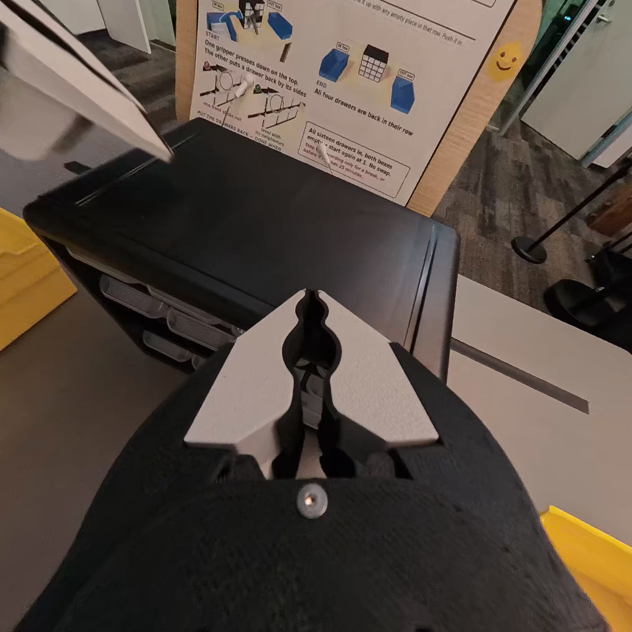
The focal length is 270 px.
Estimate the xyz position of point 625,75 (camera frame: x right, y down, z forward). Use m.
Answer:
(2.919, -2.267, 2.500)

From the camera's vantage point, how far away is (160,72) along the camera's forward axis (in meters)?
2.245

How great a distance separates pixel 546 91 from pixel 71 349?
478.0cm

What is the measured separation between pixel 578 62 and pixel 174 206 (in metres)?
4.589

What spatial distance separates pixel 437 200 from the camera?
0.298m

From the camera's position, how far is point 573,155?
118.75 inches

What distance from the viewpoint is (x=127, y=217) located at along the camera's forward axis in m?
0.160

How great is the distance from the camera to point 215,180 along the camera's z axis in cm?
19.3

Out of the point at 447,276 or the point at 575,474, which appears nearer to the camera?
the point at 447,276

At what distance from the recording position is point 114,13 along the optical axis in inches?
87.88

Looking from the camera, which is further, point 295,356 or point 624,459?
point 624,459

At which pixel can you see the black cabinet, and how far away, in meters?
[256,222], 0.179 meters

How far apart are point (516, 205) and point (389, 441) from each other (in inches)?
110.96

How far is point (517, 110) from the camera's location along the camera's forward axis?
2.795m

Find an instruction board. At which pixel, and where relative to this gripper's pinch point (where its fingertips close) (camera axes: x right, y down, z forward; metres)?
[342, 85], offset (0.028, -0.220, 0.115)

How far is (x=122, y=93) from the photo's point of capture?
0.140 metres

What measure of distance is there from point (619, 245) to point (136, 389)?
3104mm

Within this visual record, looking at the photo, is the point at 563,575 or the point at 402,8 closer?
the point at 563,575

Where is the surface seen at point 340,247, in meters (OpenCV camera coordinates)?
(0.017, -0.048, 0.183)
